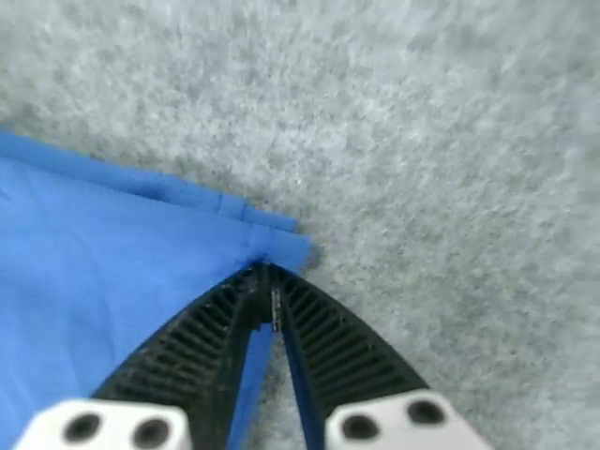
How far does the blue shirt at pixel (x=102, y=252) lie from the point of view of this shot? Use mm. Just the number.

125

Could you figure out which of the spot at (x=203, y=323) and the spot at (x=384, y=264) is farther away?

spot at (x=384, y=264)

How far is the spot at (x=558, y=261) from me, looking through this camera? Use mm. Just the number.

139

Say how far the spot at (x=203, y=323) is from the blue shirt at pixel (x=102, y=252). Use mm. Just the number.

42

